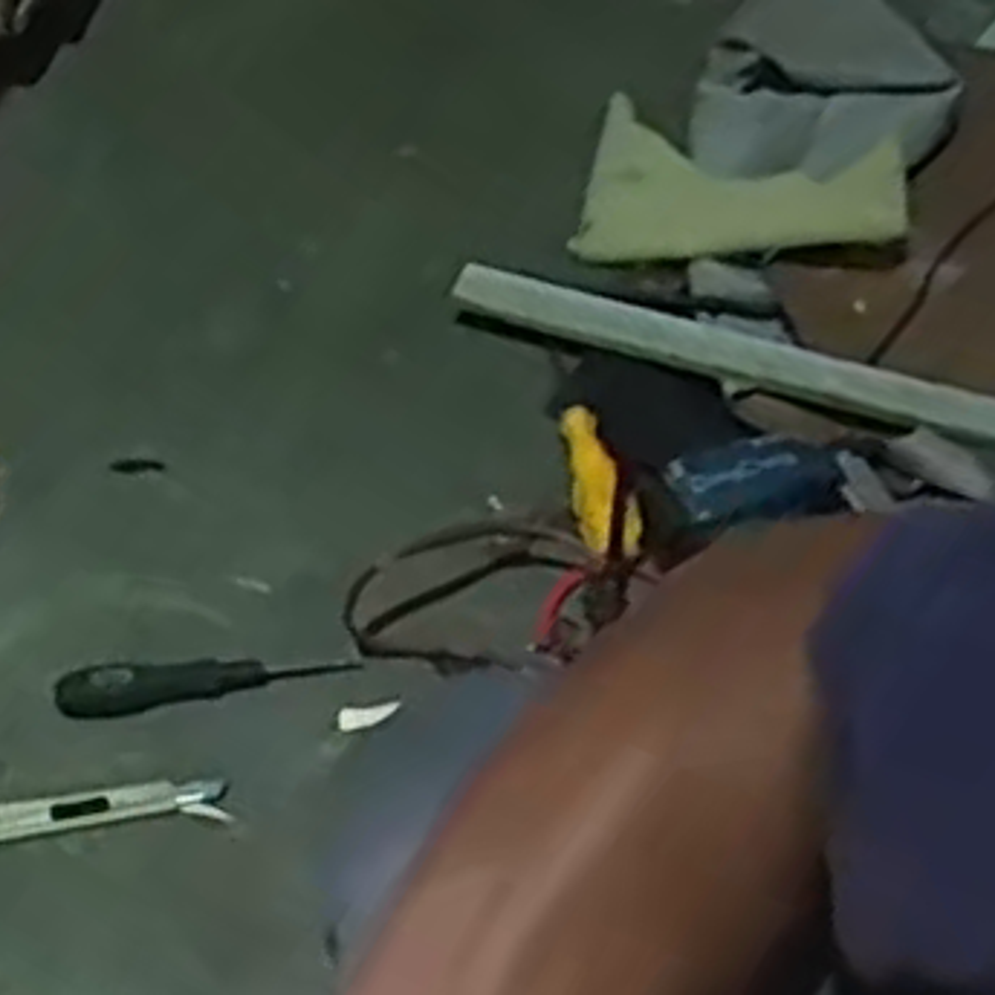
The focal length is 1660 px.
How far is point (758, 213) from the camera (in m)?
1.058
